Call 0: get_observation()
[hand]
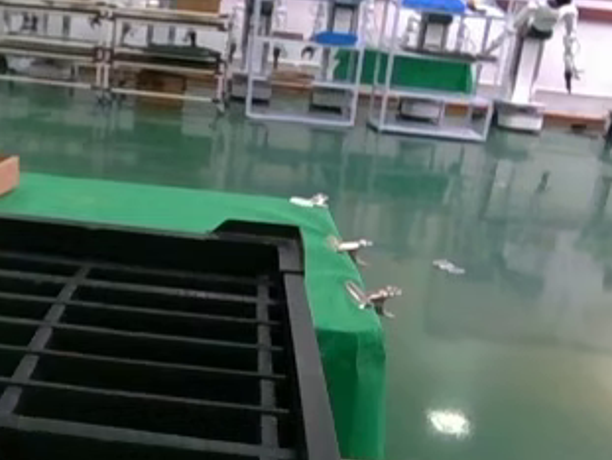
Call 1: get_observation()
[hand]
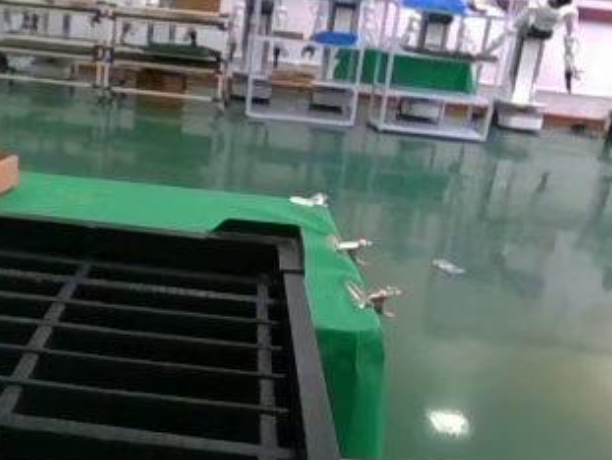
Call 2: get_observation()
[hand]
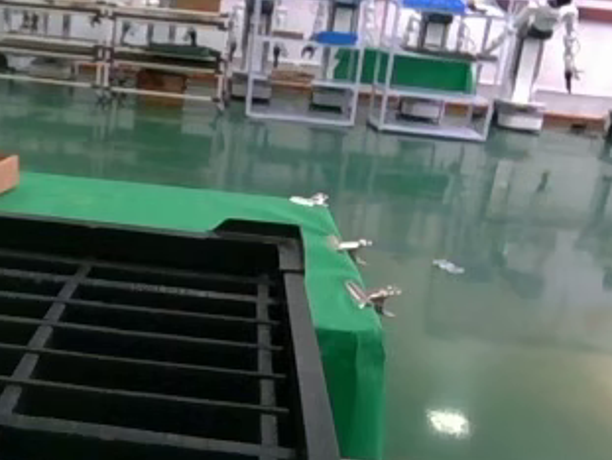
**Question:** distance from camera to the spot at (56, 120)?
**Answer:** 556 centimeters.

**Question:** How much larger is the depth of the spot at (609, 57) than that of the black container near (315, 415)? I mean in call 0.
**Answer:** 830 centimeters.

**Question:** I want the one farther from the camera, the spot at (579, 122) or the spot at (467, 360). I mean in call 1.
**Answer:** The spot at (579, 122).

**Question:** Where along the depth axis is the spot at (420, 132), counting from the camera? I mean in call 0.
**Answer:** 720 centimeters.

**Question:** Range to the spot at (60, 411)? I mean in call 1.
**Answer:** 40 centimeters.

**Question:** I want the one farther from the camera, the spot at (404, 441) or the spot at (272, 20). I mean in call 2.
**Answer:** The spot at (272, 20).

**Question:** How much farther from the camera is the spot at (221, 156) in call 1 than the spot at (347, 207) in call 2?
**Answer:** 71 centimeters.

